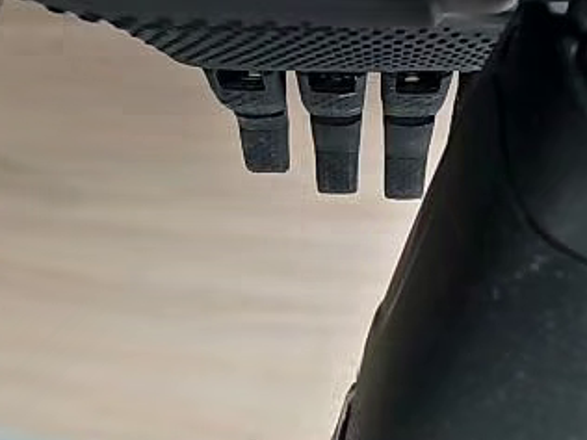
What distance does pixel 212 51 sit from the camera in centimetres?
9.7

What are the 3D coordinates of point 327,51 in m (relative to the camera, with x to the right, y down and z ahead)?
(0.006, -0.029, 0.093)

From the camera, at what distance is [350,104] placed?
0.148 metres

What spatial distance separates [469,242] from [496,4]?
27 mm

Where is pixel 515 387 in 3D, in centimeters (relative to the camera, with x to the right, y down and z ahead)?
(2.6, 2.0, 6.5)

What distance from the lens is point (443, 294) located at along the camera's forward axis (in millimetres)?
66

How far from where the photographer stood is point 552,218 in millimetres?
53

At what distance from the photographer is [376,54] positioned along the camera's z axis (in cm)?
9.4

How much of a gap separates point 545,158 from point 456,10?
2.1 cm

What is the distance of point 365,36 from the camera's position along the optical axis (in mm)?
84

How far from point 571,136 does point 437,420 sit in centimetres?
4.2

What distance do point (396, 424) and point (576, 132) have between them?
48 mm

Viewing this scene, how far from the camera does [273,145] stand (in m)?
0.171

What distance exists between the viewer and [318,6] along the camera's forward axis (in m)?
0.062

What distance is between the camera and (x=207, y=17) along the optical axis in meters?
0.070

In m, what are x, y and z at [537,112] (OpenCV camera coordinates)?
(0.024, -0.011, 0.052)
